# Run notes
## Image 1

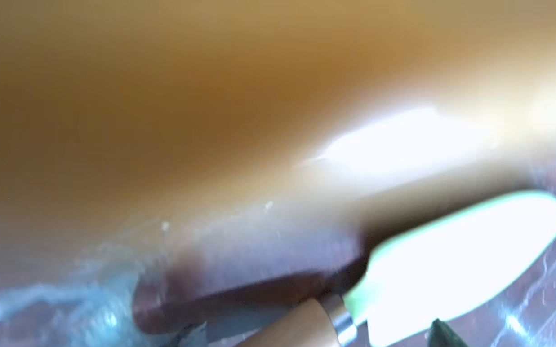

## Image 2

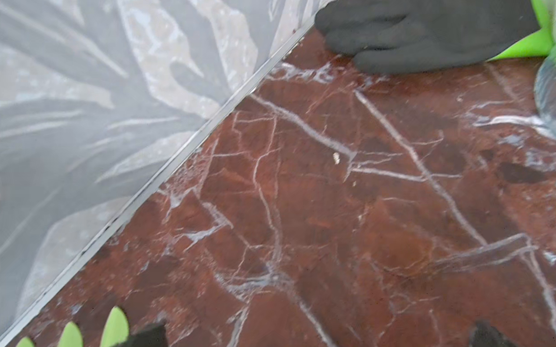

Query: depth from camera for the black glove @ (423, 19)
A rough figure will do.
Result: 24 centimeters
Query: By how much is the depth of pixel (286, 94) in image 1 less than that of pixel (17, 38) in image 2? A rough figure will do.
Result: 11 centimeters
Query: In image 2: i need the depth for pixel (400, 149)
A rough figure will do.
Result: 21 centimeters
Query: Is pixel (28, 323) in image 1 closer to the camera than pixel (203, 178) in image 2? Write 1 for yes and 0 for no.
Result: 1
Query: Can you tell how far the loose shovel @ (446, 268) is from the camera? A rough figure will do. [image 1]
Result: 12 centimeters
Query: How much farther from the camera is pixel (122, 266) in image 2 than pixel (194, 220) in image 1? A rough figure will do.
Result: 12 centimeters
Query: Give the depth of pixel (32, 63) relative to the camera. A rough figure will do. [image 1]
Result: 7 centimeters
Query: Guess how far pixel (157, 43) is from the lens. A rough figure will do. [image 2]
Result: 25 centimeters
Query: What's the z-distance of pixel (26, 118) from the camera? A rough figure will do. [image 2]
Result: 21 centimeters
